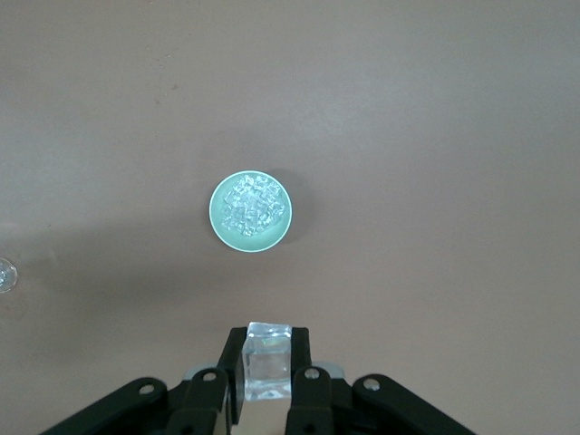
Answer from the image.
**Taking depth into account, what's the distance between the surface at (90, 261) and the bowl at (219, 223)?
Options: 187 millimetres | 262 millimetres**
262 millimetres

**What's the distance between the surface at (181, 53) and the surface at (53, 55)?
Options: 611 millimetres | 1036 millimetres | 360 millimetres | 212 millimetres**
212 millimetres

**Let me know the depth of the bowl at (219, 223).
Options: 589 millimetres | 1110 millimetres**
589 millimetres

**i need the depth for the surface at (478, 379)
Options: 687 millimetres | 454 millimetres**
687 millimetres

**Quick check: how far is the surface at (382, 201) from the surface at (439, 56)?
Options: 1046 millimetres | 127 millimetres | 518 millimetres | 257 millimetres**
257 millimetres

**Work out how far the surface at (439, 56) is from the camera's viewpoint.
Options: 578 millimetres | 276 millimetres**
578 millimetres

